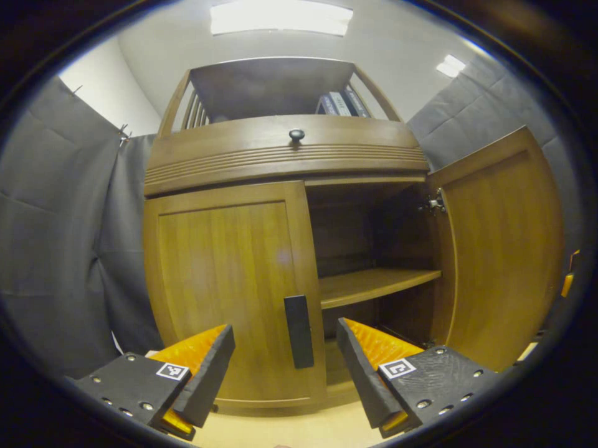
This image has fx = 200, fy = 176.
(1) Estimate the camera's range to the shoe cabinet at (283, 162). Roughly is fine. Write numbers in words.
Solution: thirty-four centimetres
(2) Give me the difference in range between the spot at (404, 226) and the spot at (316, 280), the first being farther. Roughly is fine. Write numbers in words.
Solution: nineteen centimetres
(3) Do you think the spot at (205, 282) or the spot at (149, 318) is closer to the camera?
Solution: the spot at (205, 282)
